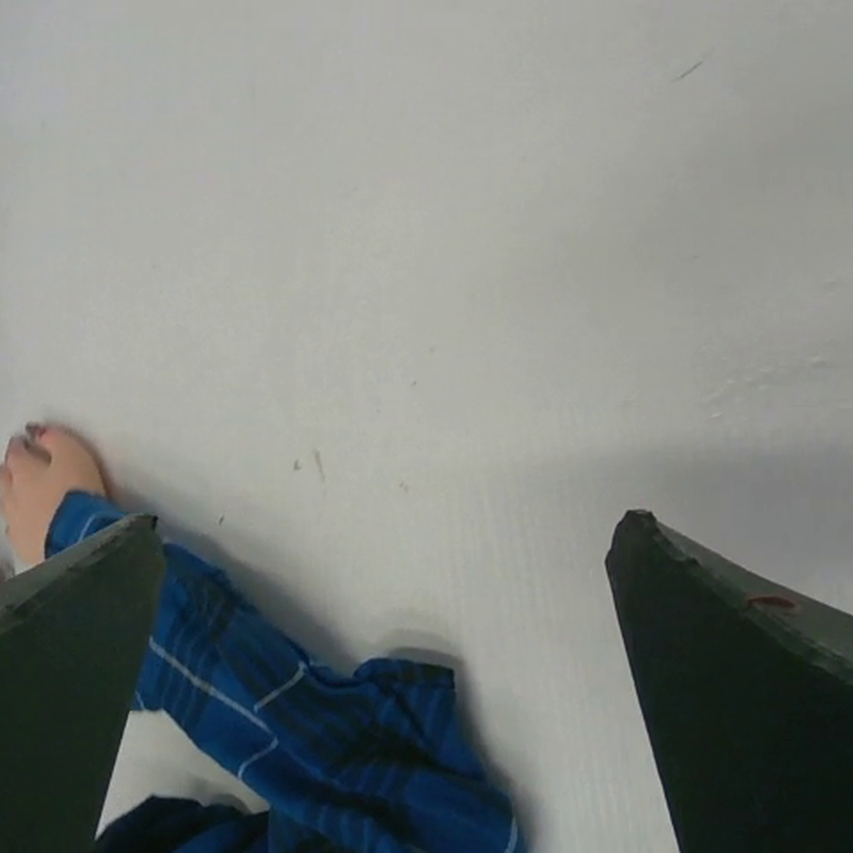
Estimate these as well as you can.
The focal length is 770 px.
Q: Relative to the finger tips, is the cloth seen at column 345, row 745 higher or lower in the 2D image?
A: lower
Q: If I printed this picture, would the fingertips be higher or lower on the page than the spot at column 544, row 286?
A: lower
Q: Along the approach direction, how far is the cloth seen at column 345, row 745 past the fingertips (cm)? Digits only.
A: 2.2
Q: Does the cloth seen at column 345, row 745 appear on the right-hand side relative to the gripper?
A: no
